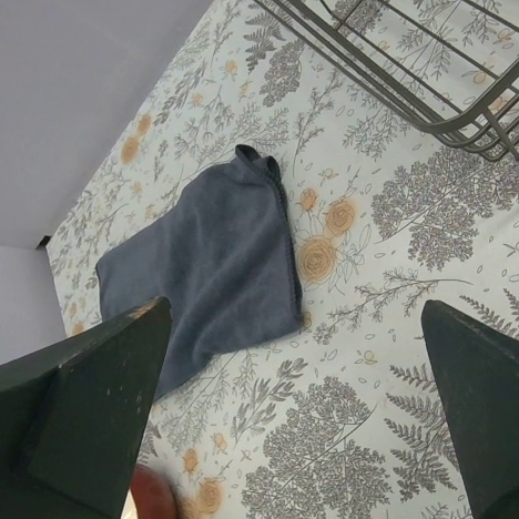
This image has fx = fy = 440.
[INFO] left or right from the gripper to the dark navy cloth at pixel (x=209, y=264): left
[INFO] the dark navy cloth at pixel (x=209, y=264) forward offset from fingertips along the gripper's pointing direction (cm): 19
